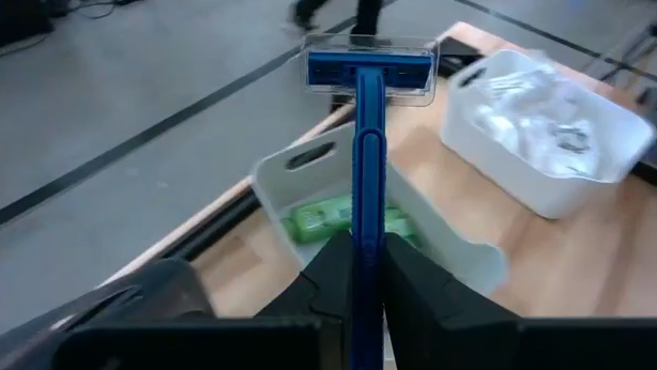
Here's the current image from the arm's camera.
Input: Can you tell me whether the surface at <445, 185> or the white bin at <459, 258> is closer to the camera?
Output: the white bin at <459, 258>
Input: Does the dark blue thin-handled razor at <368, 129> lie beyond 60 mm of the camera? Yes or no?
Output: yes
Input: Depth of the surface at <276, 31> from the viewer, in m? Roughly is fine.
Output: 2.29 m
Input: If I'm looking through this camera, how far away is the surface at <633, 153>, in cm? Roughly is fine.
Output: 35 cm
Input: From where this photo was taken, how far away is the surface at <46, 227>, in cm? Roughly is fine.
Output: 133 cm
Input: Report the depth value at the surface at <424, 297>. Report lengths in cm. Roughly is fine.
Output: 7 cm
